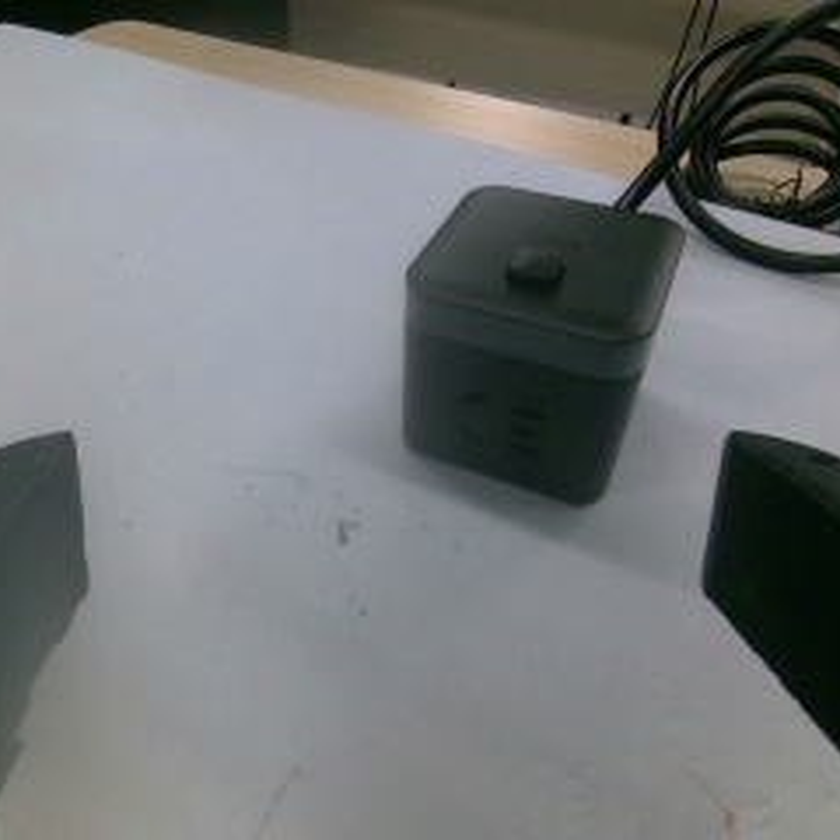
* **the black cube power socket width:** 56 mm
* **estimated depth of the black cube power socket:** 179 mm
